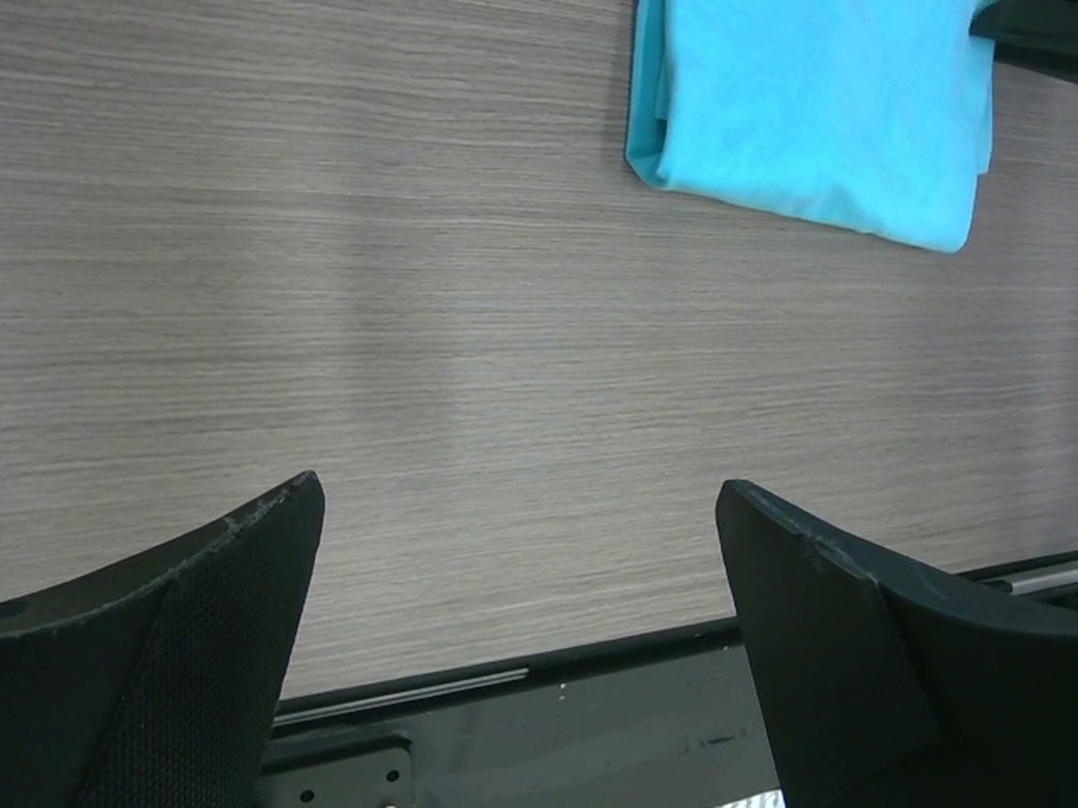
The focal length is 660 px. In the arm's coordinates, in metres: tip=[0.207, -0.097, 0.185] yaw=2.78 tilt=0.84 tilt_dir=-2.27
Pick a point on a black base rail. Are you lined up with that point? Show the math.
Black base rail: pixel (506, 724)
Where the gripper would land, going straight down: (398, 412)
Error right in the picture ≈ 0.054 m
Error up in the picture ≈ -0.170 m
Picture right, in the arm's axes = (cos(yaw), sin(yaw)) = (cos(2.78), sin(2.78)) = (-0.935, 0.354)
Picture up, in the arm's axes = (-sin(yaw), cos(yaw)) = (-0.354, -0.935)
Move = error right · picture right + error up · picture up = 0.054 · (-0.935, 0.354) + (-0.170) · (-0.354, -0.935) = (0.010, 0.178) m
Goal = tip + move = (0.207, -0.097) + (0.010, 0.178) = (0.217, 0.081) m
Length of the move = √(0.010² + 0.178²) = 0.178 m
Lined up (within 0.02 m)? 0.178 ≥ 0.02, so no
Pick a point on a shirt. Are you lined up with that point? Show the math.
Shirt: pixel (817, 110)
Where the gripper would land, going straight down: (398, 412)
Error right in the picture ≈ 0.215 m
Error up in the picture ≈ 0.156 m
Picture right, in the arm's axes = (cos(yaw), sin(yaw)) = (cos(2.78), sin(2.78)) = (-0.935, 0.354)
Picture up, in the arm's axes = (-sin(yaw), cos(yaw)) = (-0.354, -0.935)
Move = error right · picture right + error up · picture up = 0.215 · (-0.935, 0.354) + 0.156 · (-0.354, -0.935) = (-0.256, -0.070) m
Goal = tip + move = (0.207, -0.097) + (-0.256, -0.070) = (-0.049, -0.167) m
Length of the move = √((-0.256)² + (-0.070)²) = 0.265 m
Lined up (within 0.02 m)? 0.265 ≥ 0.02, so no
